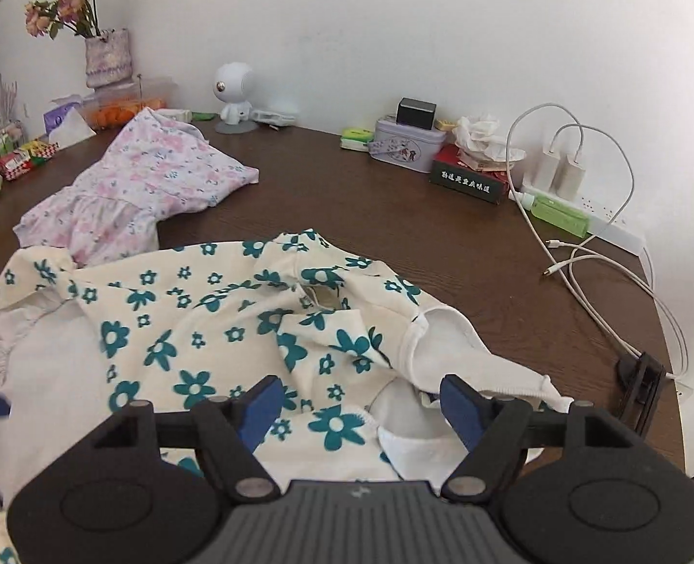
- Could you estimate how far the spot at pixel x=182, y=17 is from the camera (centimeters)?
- Approximately 59.2 cm.
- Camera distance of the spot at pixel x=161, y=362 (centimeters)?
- That's 22.6 cm.
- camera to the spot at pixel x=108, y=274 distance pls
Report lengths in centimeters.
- Looks like 26.4 cm.
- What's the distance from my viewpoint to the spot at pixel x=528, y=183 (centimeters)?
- Around 47.1 cm.
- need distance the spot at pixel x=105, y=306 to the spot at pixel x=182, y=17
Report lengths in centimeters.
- Close to 72.7 cm.
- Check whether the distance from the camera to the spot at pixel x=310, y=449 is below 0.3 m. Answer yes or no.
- yes
